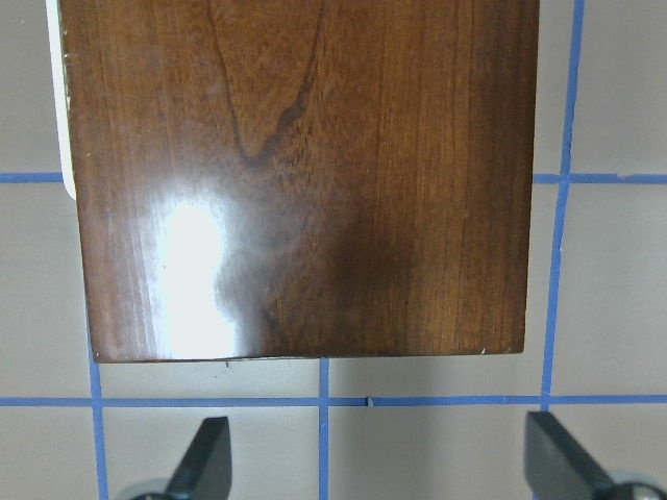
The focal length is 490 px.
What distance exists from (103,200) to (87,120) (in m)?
0.044

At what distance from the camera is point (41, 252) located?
49.4 centimetres

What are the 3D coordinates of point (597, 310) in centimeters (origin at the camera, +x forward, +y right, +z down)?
(52.8, 27.7, 6.8)

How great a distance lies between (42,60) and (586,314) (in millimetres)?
605

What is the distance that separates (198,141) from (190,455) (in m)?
0.190

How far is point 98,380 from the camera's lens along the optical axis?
1.709 ft

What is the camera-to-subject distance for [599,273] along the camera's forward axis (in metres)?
0.518

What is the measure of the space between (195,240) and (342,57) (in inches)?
5.13

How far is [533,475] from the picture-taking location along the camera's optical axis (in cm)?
13.5

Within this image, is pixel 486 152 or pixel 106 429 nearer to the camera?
pixel 486 152

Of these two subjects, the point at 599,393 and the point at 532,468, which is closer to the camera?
the point at 532,468

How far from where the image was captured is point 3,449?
0.535 meters

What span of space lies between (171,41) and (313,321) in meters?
0.174

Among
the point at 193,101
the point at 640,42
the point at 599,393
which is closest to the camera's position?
the point at 193,101

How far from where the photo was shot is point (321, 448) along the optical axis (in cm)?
54.4

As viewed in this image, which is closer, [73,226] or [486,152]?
[486,152]

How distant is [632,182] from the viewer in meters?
0.496

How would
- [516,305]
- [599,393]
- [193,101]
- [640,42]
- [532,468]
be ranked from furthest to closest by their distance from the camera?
[599,393]
[640,42]
[516,305]
[193,101]
[532,468]

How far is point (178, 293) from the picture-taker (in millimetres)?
282

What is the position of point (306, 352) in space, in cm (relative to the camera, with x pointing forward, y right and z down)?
(28.9, -2.1, 6.2)

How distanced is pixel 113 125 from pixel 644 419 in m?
0.621

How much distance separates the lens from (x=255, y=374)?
0.524 m

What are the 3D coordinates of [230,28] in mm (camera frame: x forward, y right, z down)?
(262, -60, -118)
